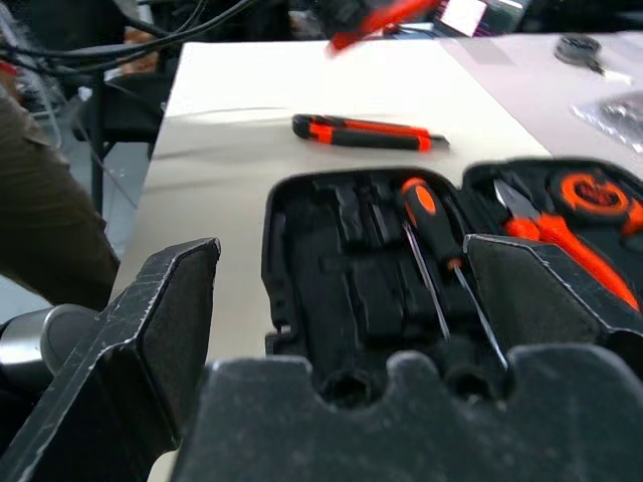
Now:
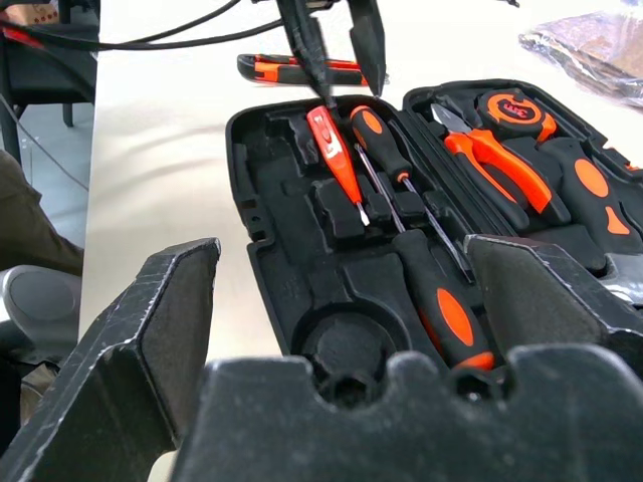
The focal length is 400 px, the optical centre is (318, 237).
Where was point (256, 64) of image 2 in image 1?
[311, 126]
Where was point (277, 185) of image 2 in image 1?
[313, 261]
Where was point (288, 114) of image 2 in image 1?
[336, 183]
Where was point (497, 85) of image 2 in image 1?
[574, 164]
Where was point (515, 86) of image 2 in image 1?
[597, 166]
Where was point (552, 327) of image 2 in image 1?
on the gripper
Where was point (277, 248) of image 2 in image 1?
[299, 340]
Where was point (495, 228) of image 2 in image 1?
hidden
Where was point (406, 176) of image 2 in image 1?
[458, 264]
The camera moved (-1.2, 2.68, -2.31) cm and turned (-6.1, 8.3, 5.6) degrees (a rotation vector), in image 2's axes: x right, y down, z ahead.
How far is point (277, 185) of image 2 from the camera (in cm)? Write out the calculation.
Same point in image 1: (313, 261)
Lens distortion: small
Without the rotation = (313, 261) rotated by (6.1, -8.3, -5.6) degrees = (255, 222)
Shift in y = 222 - 185 = 37 px
Pixels from centre = 222 - 237 = -15 px
Depth = (focal length · move down - pixels from centre · move ahead) / shift = (400 · 2.68 - (-15) · (-2.31)) / 37 = (1072 - 34.65) / 37 = 1037.35 / 37 = 28.0 cm
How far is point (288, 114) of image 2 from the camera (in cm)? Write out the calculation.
Same point in image 1: (336, 183)
Lens distortion: small
Without the rotation = (336, 183) rotated by (6.1, -8.3, -5.6) degrees = (270, 140)
Shift in y = 140 - 114 = 26 px
Pixels from centre = 140 - 237 = -97 px
Depth = (focal length · move down - pixels from centre · move ahead) / shift = (400 · 2.68 - (-97) · (-2.31)) / 26 = (1072 - 224.07) / 26 = 847.93 / 26 = 32.6 cm
